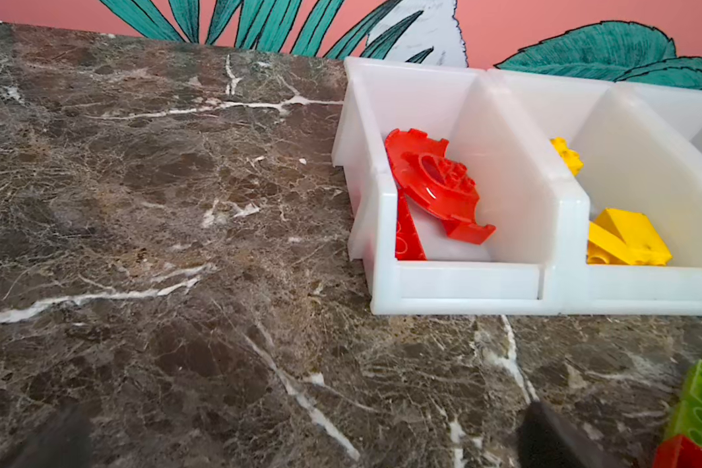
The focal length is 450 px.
Measuring x from the photo's centre, increasing to the left, is the yellow lego at [626, 242]'s horizontal error positive or negative?
Answer: negative
Which side edge, right or left, would the yellow lego at [626, 242] leave the frame through if it took the longest horizontal path out?
Answer: left
